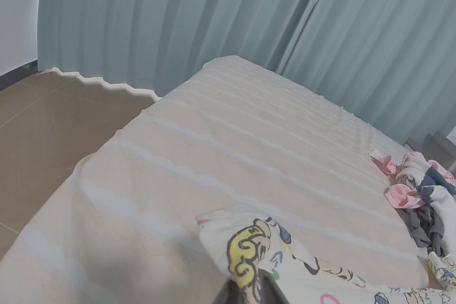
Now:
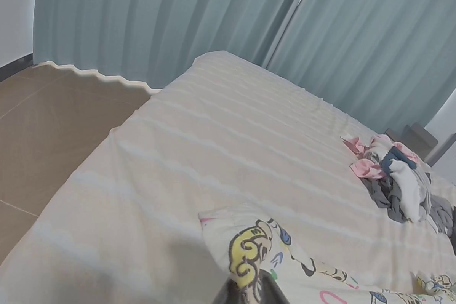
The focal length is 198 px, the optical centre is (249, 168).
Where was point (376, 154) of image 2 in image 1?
[413, 177]
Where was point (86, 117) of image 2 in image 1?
[87, 127]
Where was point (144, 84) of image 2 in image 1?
[151, 92]
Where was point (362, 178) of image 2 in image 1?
[398, 209]
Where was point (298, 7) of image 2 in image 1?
[315, 8]
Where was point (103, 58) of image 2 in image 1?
[109, 64]
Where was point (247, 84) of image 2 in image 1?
[261, 93]
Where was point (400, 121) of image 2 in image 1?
[422, 130]
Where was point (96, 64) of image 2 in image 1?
[101, 71]
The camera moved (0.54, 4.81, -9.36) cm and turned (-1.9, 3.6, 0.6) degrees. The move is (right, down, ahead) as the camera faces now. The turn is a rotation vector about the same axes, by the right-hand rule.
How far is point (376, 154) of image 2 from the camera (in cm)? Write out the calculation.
Same point in image 1: (413, 177)
Lens distortion: too large to triangulate
Depth by eye ~ 53.9 cm
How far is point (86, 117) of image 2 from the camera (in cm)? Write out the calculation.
Same point in image 1: (87, 127)
Lens distortion: too large to triangulate
Depth by eye ~ 79.4 cm
